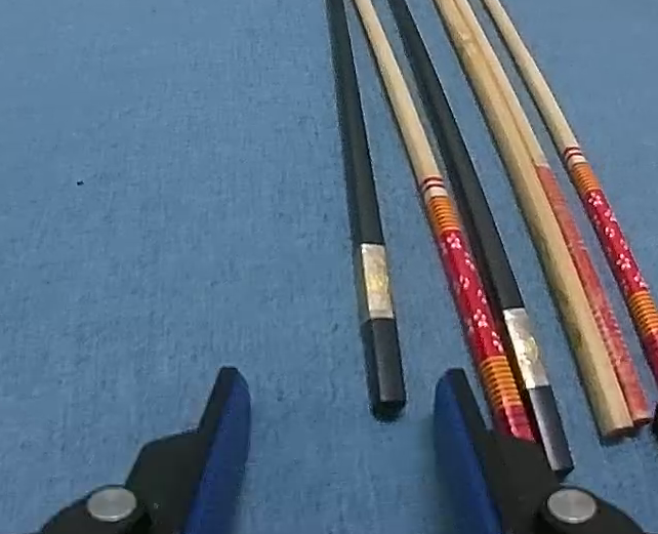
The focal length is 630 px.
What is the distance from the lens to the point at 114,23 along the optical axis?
205 mm

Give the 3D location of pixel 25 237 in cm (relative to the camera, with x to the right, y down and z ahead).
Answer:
(-7.7, -0.7, 14.7)

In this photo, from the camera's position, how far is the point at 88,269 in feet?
0.470

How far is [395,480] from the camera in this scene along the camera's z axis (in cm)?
12.1

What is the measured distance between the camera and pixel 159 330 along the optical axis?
0.136m

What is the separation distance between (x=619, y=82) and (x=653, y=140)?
34 mm

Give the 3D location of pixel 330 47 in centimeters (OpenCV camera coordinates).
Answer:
(0.0, -7.5, 20.6)

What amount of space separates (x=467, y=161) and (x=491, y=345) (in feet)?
0.199

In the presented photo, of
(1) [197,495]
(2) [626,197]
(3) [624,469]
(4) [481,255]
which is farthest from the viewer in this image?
(2) [626,197]

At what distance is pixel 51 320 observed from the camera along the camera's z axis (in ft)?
0.439

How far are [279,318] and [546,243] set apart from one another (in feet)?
0.235

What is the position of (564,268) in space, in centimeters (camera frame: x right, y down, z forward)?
(5.9, 0.1, 15.2)

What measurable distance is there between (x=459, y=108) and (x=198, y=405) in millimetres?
125

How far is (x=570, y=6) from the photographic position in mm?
251

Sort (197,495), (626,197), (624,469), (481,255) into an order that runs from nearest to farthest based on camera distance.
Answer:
1. (197,495)
2. (624,469)
3. (481,255)
4. (626,197)

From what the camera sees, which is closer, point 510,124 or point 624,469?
point 624,469

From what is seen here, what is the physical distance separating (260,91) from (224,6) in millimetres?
54

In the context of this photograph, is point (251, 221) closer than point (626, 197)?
Yes

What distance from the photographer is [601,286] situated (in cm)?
15.1

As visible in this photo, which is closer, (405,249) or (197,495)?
(197,495)

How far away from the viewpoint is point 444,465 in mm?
121

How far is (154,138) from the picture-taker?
17.2 cm
